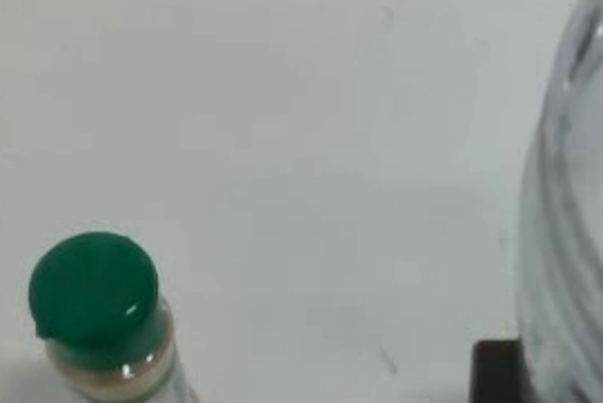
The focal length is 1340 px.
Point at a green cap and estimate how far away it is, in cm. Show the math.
Location: (92, 295)
Opposite edges: (84, 233), (104, 368)
Size in the image = √((104 - 84)² + (368 - 233)²) = 136 px
Actual size ≈ 4.0 cm
Depth = focal length × actual size / size in the image = 1340 × 4.0 / 136 = 39.4 cm
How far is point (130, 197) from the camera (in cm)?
53.0
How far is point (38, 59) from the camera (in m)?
0.564
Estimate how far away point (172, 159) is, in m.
0.541
